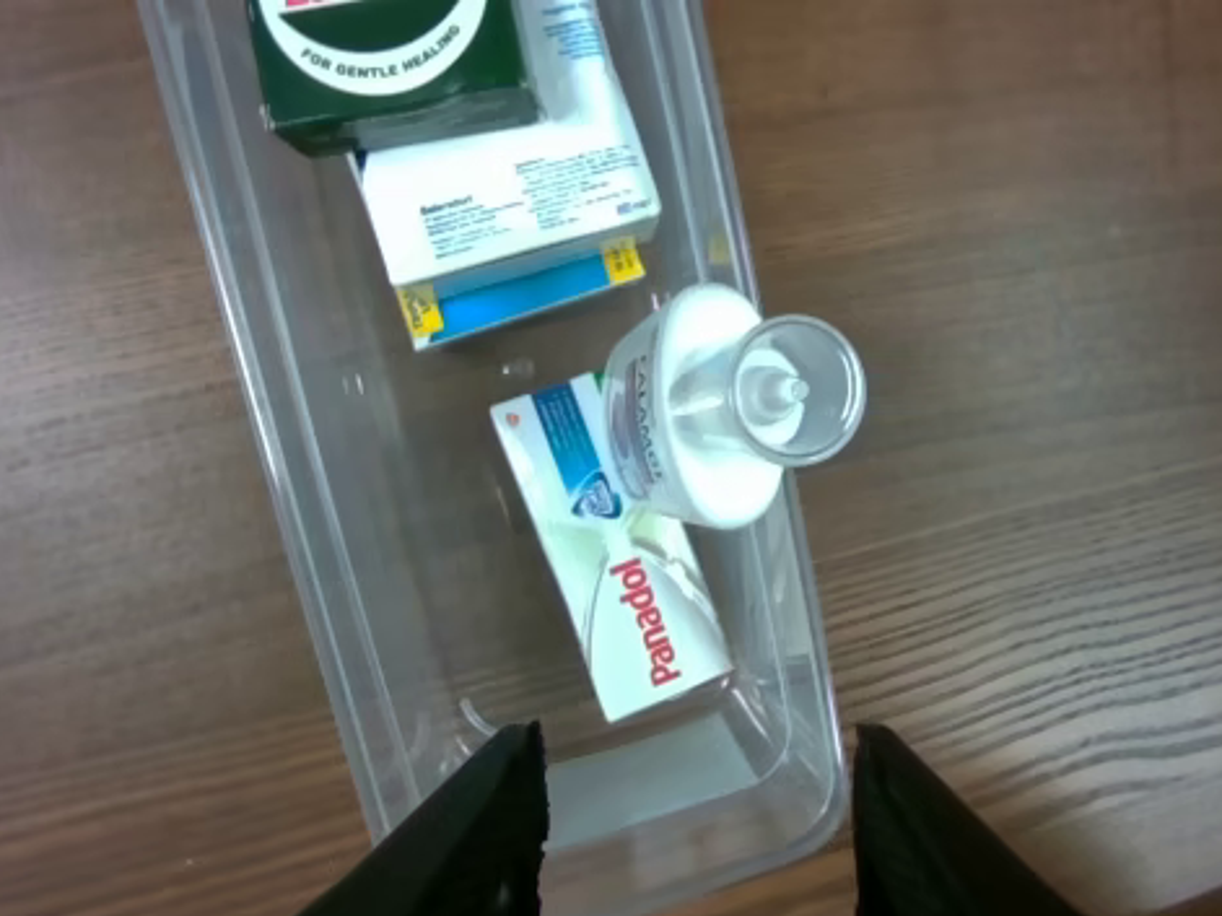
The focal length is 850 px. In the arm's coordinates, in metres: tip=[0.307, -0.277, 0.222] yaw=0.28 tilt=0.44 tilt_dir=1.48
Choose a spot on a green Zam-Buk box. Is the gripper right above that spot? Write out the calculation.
Green Zam-Buk box: at (380, 55)
Where the gripper would land: (604, 537)
Error right in the image ≈ -0.060 m
Error up in the image ≈ 0.129 m
Image right, in the arm's axes = (cos(yaw), sin(yaw)) = (cos(0.28), sin(0.28)) = (0.961, 0.276)
Image up, in the arm's axes = (-sin(yaw), cos(yaw)) = (-0.276, 0.961)
Move = error right × image right + error up × image up = -0.060 × (0.961, 0.276) + 0.129 × (-0.276, 0.961) = (-0.093, 0.107) m
New position = tip + move = (0.307, -0.277) + (-0.093, 0.107) = (0.214, -0.170) m
Distance to move = √((-0.093)² + 0.107²) = 0.142 m
Lined up (within 0.02 m)? 0.142 ≥ 0.02, so no
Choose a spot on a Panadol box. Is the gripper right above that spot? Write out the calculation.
Panadol box: at (629, 585)
Where the gripper would land: (604, 537)
Error right in the image ≈ 0.009 m
Error up in the image ≈ -0.017 m
Image right, in the arm's axes = (cos(yaw), sin(yaw)) = (cos(0.28), sin(0.28)) = (0.961, 0.276)
Image up, in the arm's axes = (-sin(yaw), cos(yaw)) = (-0.276, 0.961)
Move = error right × image right + error up × image up = 0.009 × (0.961, 0.276) + (-0.017) × (-0.276, 0.961) = (0.013, -0.014) m
New position = tip + move = (0.307, -0.277) + (0.013, -0.014) = (0.320, -0.291) m
Distance to move = √(0.013² + (-0.014)²) = 0.019 m
Lined up (within 0.02 m)? 0.019 < 0.02, so yes
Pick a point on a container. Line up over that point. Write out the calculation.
Container: at (265, 442)
Where the gripper would land: (604, 537)
Error right in the image ≈ -0.087 m
Error up in the image ≈ 0.033 m
Image right, in the arm's axes = (cos(yaw), sin(yaw)) = (cos(0.28), sin(0.28)) = (0.961, 0.276)
Image up, in the arm's axes = (-sin(yaw), cos(yaw)) = (-0.276, 0.961)
Move = error right × image right + error up × image up = -0.087 × (0.961, 0.276) + 0.033 × (-0.276, 0.961) = (-0.093, 0.008) m
New position = tip + move = (0.307, -0.277) + (-0.093, 0.008) = (0.214, -0.269) m
Distance to move = √((-0.093)² + 0.008²) = 0.093 m
Lined up already (within 0.02 m)? 0.093 ≥ 0.02, so no
